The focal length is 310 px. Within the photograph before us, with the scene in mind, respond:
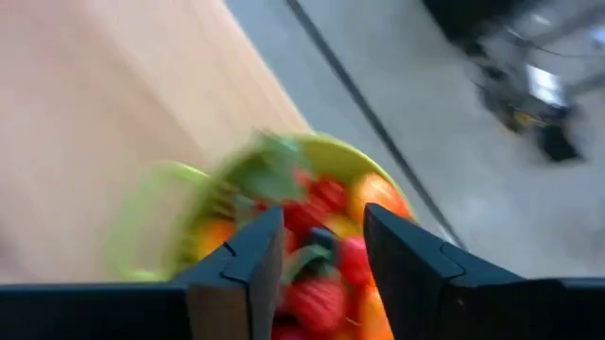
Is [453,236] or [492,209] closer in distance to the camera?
[453,236]

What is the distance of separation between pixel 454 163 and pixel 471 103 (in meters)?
0.583

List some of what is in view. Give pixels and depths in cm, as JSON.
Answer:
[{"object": "lime-green round bowl", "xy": [210, 200], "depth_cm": 14.8}]

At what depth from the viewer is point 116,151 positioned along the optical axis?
18.6 centimetres

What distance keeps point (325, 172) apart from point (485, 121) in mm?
2535

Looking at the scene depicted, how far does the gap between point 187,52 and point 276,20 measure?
1.512 metres

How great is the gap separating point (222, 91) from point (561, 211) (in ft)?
10.512

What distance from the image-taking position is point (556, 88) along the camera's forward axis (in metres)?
2.631

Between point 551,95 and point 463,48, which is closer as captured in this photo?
point 463,48

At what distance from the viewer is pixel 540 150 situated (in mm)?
2591

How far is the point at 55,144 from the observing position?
0.564 ft

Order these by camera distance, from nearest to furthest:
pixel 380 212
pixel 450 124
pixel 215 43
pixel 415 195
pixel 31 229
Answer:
pixel 380 212 → pixel 31 229 → pixel 215 43 → pixel 415 195 → pixel 450 124

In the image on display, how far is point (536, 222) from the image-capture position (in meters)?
2.310

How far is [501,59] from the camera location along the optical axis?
2.503m

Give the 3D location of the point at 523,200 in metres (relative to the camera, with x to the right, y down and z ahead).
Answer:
(1.665, 0.247, 2.286)

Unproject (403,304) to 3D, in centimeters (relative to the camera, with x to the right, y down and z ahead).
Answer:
(2.5, 3.4, 7.6)

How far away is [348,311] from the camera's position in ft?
0.515

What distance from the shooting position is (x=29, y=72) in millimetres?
174
